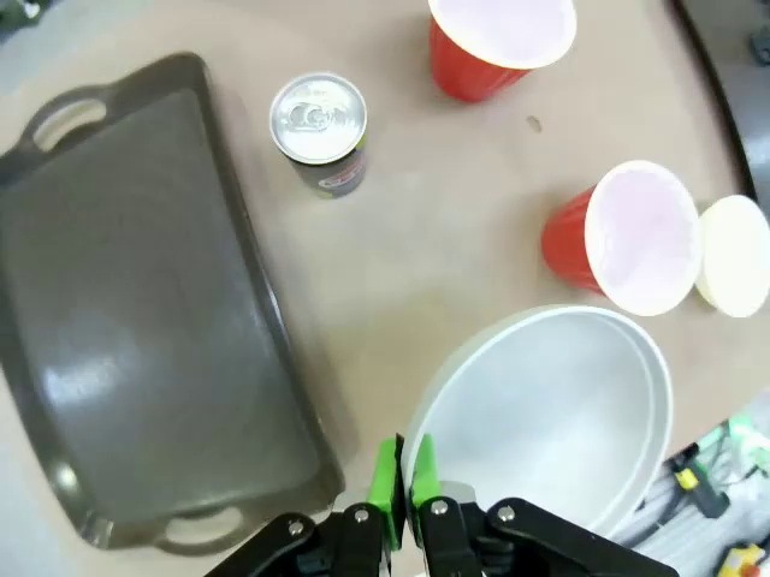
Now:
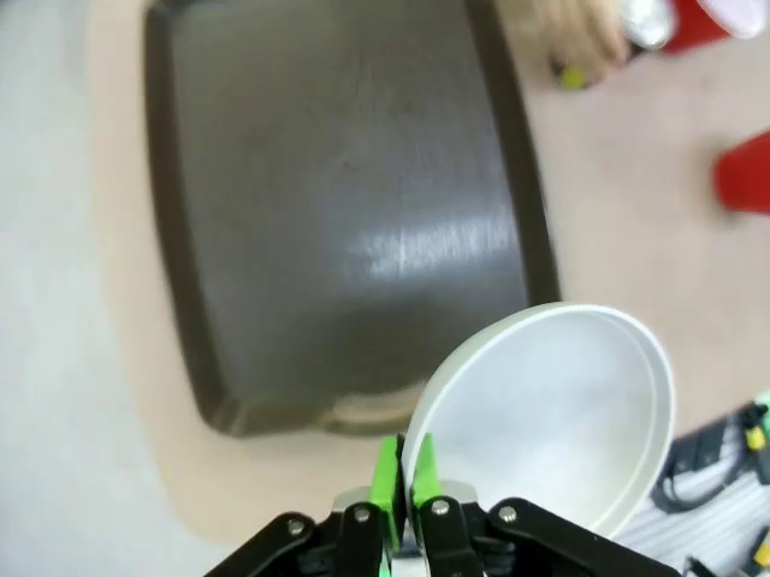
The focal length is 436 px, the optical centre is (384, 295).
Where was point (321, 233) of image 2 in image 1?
[120, 392]
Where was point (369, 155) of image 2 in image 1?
[139, 318]
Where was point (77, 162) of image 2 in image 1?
out of view
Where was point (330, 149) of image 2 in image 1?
[109, 317]
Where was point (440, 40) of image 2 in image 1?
[184, 180]
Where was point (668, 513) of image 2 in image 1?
hidden
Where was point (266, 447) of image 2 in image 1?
[134, 554]
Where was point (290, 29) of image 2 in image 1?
[64, 200]
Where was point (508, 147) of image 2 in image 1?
[258, 287]
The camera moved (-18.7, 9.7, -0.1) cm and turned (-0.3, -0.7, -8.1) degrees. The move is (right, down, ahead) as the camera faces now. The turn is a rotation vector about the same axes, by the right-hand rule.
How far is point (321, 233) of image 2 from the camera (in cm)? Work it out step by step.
Same point in image 1: (120, 392)
Lens distortion: too large to triangulate
Estimated depth ≈ 32.9 cm
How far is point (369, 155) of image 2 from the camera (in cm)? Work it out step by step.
Same point in image 1: (139, 318)
Lens distortion: too large to triangulate
Estimated depth ≈ 32.5 cm
